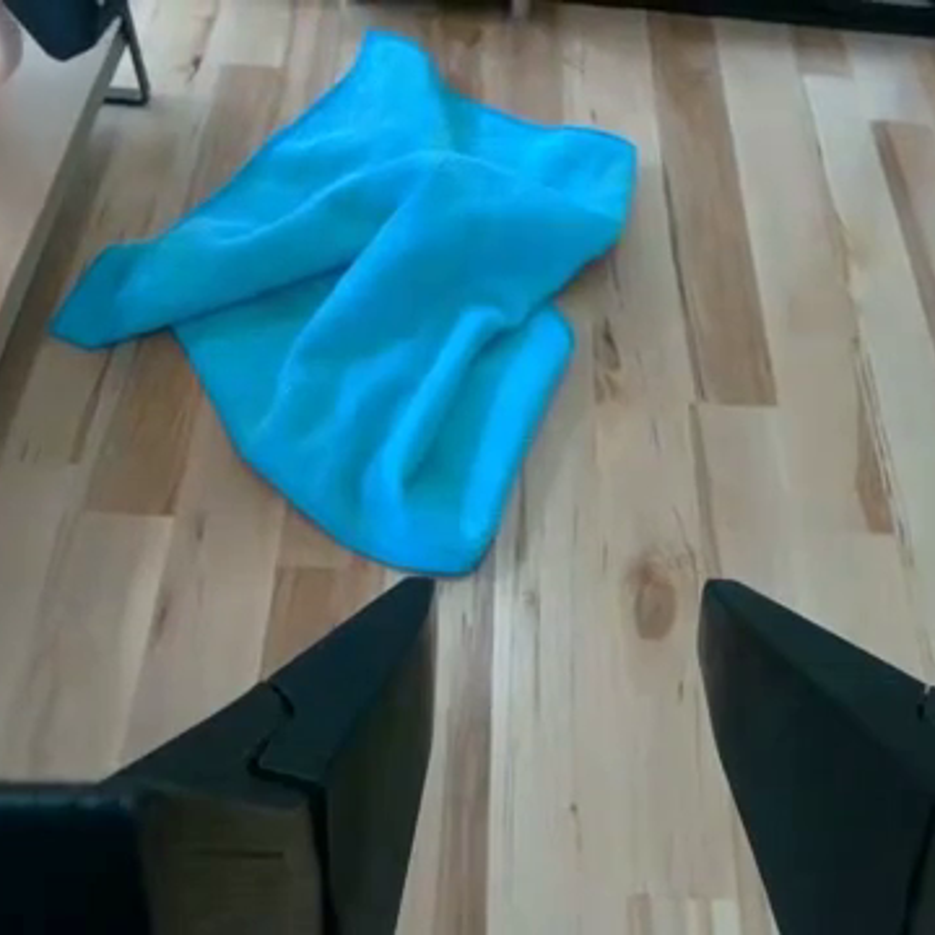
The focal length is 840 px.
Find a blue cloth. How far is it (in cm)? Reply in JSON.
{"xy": [354, 281], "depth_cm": 37.6}
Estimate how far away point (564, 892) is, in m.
0.293
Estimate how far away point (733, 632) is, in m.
0.091
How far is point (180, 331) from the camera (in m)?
0.388
